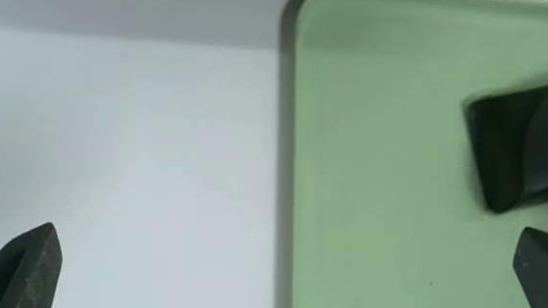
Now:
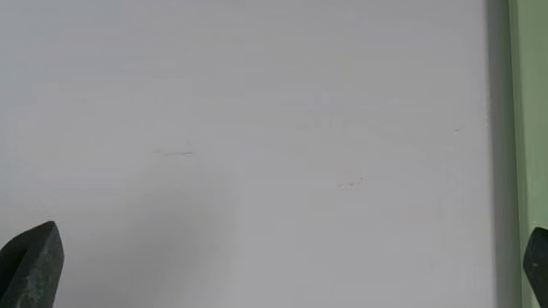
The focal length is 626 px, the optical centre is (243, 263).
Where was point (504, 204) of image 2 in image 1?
[283, 283]
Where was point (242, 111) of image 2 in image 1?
[73, 218]
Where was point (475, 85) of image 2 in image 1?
[264, 185]
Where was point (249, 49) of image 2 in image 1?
[79, 165]
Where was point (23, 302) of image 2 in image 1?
on the gripper
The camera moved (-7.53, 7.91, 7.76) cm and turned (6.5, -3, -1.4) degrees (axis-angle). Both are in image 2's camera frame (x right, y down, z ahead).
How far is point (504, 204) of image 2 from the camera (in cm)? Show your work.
Match in image 1: (283, 283)
Lens distortion: small
With the camera's turn undone = (283, 283) rotated by (-6.5, 3, 1.4) degrees = (315, 356)
Disparity in x = 315 - 504 = -189 px
Pixels from centre = 315 - 243 = 72 px
Depth = (focal length × move right - pixels from centre × move ahead) / disparity = (626 × (-7.53) - 72 × 7.76) / (-189) = (-4713.78 - 558.72) / (-189) = -5272.5 / (-189) = 27.9 cm
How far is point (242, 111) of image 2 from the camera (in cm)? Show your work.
Match in image 1: (73, 218)
Lens distortion: small
With the camera's turn undone = (73, 218) rotated by (-6.5, 3, 1.4) degrees = (108, 286)
Disparity in y = 286 - 111 = 175 px
Pixels from centre = 286 - 263 = 23 px
Depth = (focal length × move down - pixels from centre × move ahead) / disparity = (626 × 7.91 - 23 × 7.76) / 175 = (4951.66 - 178.48) / 175 = 4773.18 / 175 = 27.3 cm
